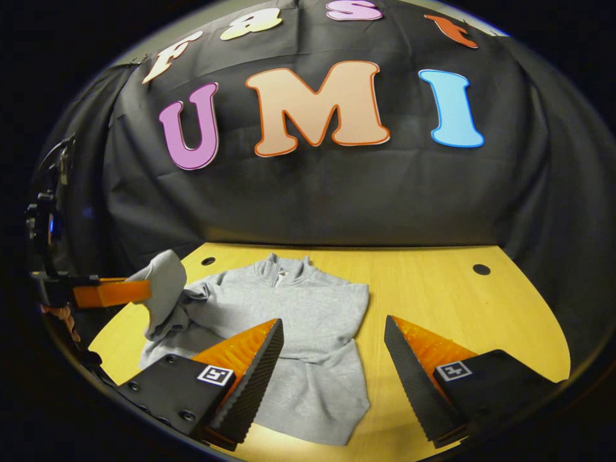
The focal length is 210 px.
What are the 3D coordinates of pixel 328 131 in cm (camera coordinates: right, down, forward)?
(4.6, -28.7, 46.7)

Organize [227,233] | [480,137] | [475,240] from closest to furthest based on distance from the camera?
1. [480,137]
2. [475,240]
3. [227,233]

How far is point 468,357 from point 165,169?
0.829 meters

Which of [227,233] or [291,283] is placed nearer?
[291,283]

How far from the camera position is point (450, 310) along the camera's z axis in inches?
11.67

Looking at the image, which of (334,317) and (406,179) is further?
(406,179)

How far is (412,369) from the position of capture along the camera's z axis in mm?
72

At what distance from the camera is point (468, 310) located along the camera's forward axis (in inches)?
11.01

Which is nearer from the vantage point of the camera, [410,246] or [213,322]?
[213,322]

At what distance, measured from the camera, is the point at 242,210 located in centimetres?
61.5

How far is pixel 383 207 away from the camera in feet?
1.674

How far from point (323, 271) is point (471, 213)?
0.453 meters

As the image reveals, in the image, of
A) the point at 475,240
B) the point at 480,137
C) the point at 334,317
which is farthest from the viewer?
the point at 475,240

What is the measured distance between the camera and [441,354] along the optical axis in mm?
72

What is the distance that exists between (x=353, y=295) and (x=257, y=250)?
0.388 metres

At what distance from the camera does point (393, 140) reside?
0.444 meters

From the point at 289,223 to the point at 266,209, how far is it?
0.082 m

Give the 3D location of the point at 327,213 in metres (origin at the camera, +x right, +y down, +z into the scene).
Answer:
(0.053, -0.053, 0.558)

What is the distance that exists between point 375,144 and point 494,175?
1.208ft

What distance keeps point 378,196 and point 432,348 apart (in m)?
0.473

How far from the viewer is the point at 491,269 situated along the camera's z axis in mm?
363

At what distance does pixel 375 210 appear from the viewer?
0.520 metres

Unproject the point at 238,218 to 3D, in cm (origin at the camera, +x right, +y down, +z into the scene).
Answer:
(-22.4, -4.6, 63.3)
